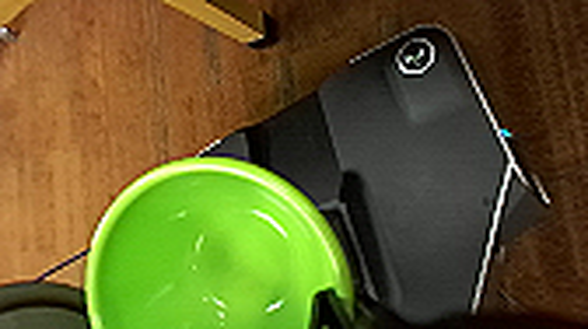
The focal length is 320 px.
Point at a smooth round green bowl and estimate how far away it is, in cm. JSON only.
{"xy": [215, 257], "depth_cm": 16.8}
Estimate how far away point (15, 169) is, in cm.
200.6
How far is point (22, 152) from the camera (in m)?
1.946
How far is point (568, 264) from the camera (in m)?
0.592
